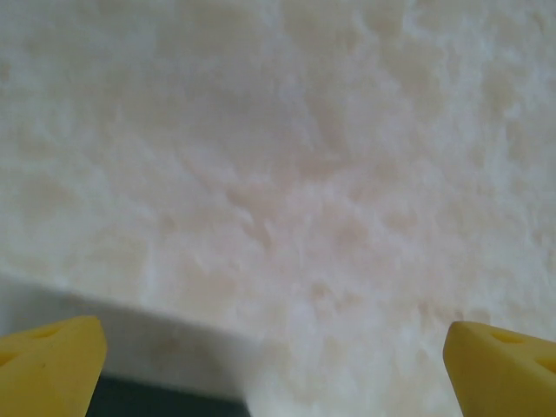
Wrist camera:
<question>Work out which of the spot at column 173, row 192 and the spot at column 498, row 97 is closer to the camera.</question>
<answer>the spot at column 173, row 192</answer>
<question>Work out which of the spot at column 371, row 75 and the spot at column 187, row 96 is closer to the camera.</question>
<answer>the spot at column 187, row 96</answer>
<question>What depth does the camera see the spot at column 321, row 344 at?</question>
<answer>260 mm</answer>
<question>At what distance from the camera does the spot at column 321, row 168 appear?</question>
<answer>272 mm</answer>
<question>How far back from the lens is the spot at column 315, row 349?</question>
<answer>259 mm</answer>
